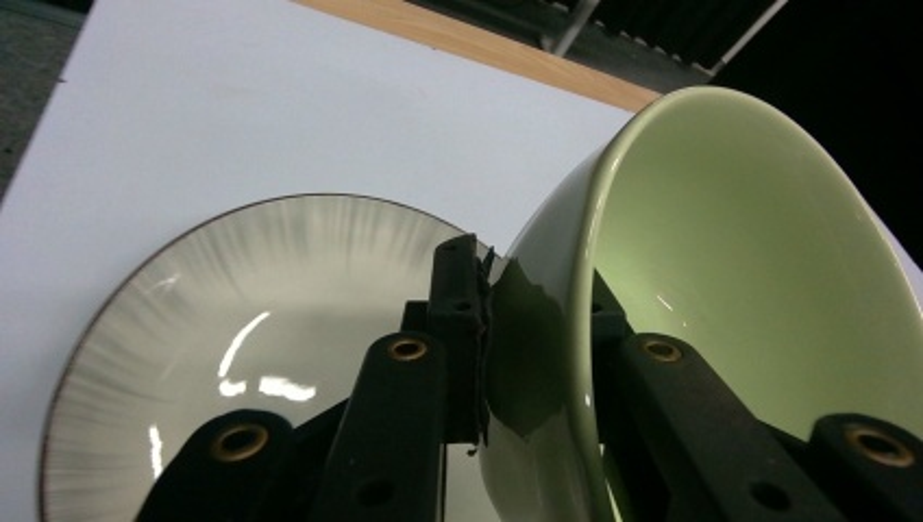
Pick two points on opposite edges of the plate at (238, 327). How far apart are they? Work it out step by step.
Real size ≈ 15.2 cm
Edges: (46, 439), (436, 219)
Size in pixels = √((436 - 46)² + (439 - 219)²) = 448 px
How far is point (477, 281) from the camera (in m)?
0.10
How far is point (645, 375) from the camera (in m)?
0.07
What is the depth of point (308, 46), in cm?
29.8
